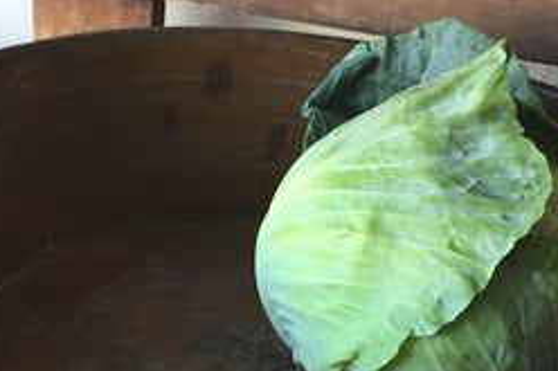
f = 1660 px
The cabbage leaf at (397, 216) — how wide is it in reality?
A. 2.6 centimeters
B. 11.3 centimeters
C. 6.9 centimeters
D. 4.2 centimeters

B

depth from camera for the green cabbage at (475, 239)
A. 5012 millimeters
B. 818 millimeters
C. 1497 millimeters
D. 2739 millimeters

B

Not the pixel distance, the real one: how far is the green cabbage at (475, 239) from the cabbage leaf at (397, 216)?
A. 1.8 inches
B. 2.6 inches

A

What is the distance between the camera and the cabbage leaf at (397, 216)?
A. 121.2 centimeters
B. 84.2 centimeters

B

